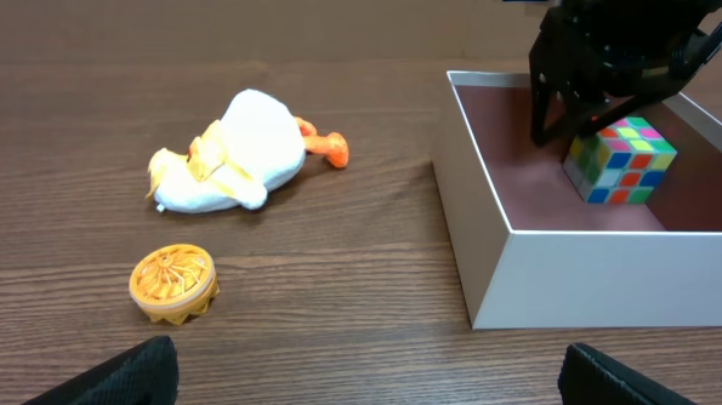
Suppose a calibration error shifted a marker from the round toy at [174, 286] to the colourful puzzle cube at [619, 160]. In which direction is the shift, right or left? right
Is the x-value of the colourful puzzle cube at [619, 160] larger than that of the round toy at [174, 286] in the image? yes
Scanning this photo from bottom to top, which do you reach first, the colourful puzzle cube at [619, 160] or the round toy at [174, 286]? the round toy
In a right-to-left scan of the image, is the duck at [242, 160] met before or after the midpoint? after
